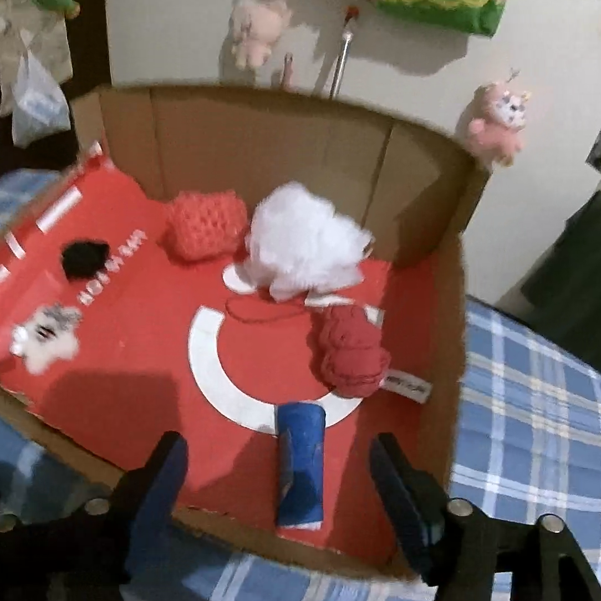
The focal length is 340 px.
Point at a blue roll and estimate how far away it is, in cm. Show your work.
Pixel: (299, 421)
Endpoints: (279, 466), (323, 466)
Span in the image = 323 − 279 = 44 px
Actual span ≈ 2.5 cm
Distance = focal length × actual span / span in the image = 340 × 2.5 / 44 = 19.3 cm
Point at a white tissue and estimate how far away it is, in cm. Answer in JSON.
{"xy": [301, 248], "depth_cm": 23.1}
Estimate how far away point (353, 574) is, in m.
0.133
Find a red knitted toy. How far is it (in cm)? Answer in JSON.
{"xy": [209, 225], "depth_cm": 24.9}
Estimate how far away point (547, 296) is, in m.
0.920
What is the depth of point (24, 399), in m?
0.193
